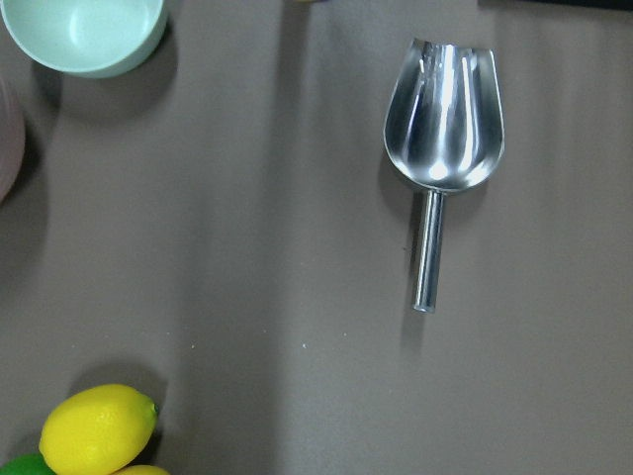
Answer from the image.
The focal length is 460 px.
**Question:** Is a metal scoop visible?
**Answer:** yes

